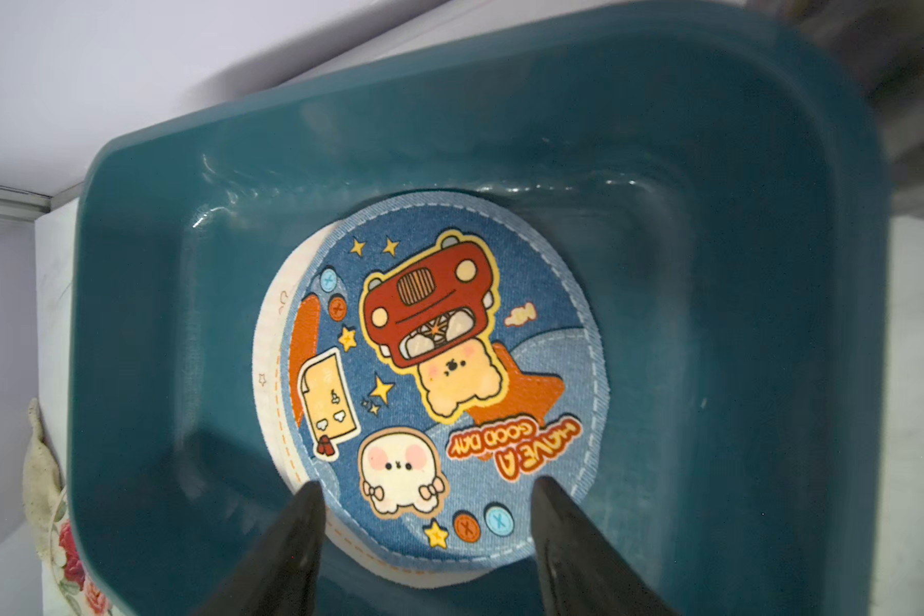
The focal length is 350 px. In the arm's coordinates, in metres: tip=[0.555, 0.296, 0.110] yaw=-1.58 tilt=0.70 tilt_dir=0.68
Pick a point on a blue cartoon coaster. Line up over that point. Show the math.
Blue cartoon coaster: at (443, 390)
Where the gripper would land: (499, 432)
Error right in the picture ≈ -0.027 m
Error up in the picture ≈ 0.016 m
Picture right, in the arm's axes = (cos(yaw), sin(yaw)) = (cos(-1.58), sin(-1.58)) = (-0.009, -1.000)
Picture up, in the arm's axes = (-sin(yaw), cos(yaw)) = (1.000, -0.009)
Move = error right · picture right + error up · picture up = -0.027 · (-0.009, -1.000) + 0.016 · (1.000, -0.009) = (0.016, 0.027) m
Goal = tip + move = (0.555, 0.296) + (0.016, 0.027) = (0.571, 0.323) m
Distance to move = √(0.016² + 0.027²) = 0.031 m
Already lined up (within 0.02 m)? 0.031 ≥ 0.02, so no
